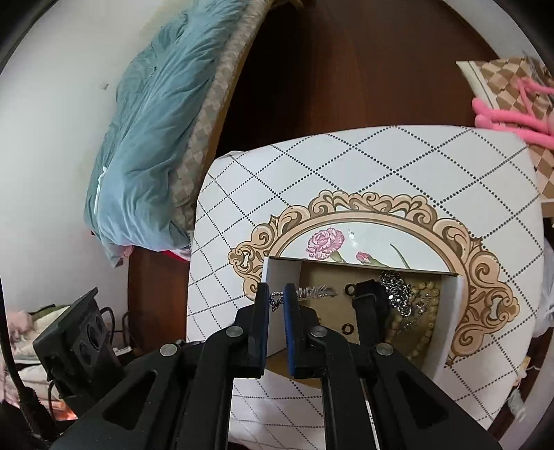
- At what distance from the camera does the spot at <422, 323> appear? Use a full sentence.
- Seen from the camera, the spot at <422, 323> lies at a depth of 16.8 cm.
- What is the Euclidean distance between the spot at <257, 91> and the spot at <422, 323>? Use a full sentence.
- The distance of the spot at <257, 91> from the spot at <422, 323> is about 130.1 cm.
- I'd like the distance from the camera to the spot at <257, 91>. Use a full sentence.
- The spot at <257, 91> appears at a camera distance of 104.2 cm.
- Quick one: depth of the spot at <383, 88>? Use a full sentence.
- The spot at <383, 88> has a depth from the camera of 63.3 cm.
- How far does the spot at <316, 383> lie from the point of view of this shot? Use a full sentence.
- In camera coordinates, the spot at <316, 383> has a depth of 16.1 cm.
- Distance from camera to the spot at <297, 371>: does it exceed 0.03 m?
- Yep
